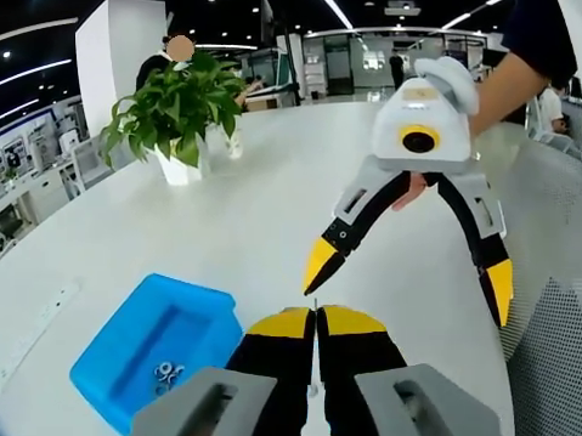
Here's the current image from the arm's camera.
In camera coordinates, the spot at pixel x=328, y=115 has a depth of 1161mm.
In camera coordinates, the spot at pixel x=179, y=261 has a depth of 360mm.
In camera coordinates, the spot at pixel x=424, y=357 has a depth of 181mm.
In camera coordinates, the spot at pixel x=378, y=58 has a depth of 4612mm.
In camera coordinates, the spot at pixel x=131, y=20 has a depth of 2009mm.
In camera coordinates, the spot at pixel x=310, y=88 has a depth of 5196mm.
